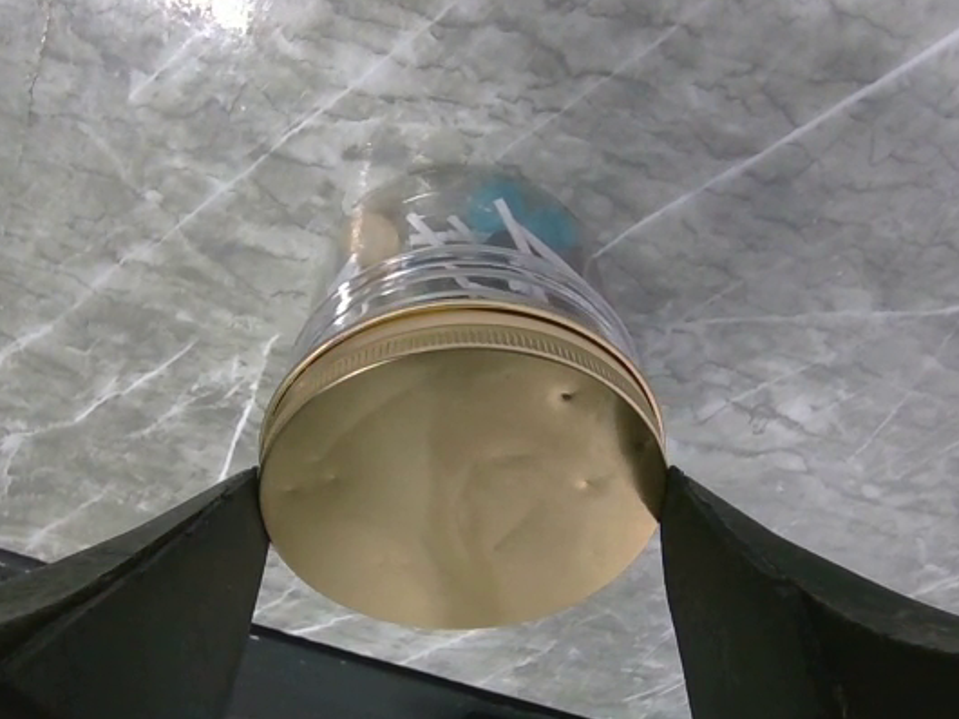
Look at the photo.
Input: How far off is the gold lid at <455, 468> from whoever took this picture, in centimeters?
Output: About 13.5 centimeters.
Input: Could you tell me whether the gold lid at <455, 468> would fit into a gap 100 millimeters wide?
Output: Yep.
